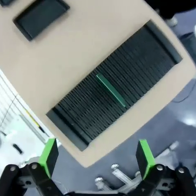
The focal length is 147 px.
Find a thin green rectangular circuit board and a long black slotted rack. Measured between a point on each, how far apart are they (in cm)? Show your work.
Thin green rectangular circuit board: pixel (111, 91), depth ~ 46.0 cm
Long black slotted rack: pixel (150, 60), depth ~ 46.5 cm
Gap across the image ~ 17.5 cm
Depth gap = 46.5 - 46.0 = 0.5 cm
Total distance = sqrt(gap across the image**2 + depth gap**2) = sqrt(17.5**2 + 0.5**2) = 17.5 cm
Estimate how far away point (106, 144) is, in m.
0.521
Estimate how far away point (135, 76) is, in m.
0.473
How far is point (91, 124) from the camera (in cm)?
49.2
